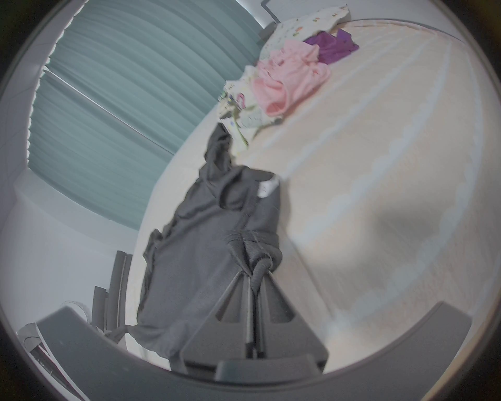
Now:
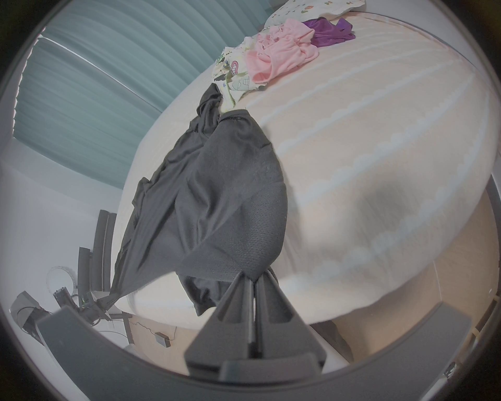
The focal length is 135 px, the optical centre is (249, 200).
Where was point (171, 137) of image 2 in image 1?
[181, 185]
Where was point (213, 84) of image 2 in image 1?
[219, 124]
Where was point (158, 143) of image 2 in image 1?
[170, 189]
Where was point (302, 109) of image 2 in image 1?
[343, 144]
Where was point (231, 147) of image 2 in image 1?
[256, 216]
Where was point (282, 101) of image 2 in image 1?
[310, 135]
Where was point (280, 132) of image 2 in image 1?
[323, 184]
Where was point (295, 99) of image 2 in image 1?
[328, 131]
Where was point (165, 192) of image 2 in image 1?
[176, 255]
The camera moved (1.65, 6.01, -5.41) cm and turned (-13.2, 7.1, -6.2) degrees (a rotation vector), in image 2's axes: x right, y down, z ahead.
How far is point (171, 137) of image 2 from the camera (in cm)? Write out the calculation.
Same point in image 1: (181, 185)
Lens distortion: too large to triangulate
Depth ≈ 44.8 cm
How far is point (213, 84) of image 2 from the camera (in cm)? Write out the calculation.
Same point in image 1: (219, 124)
Lens distortion: too large to triangulate
Depth ≈ 28.0 cm
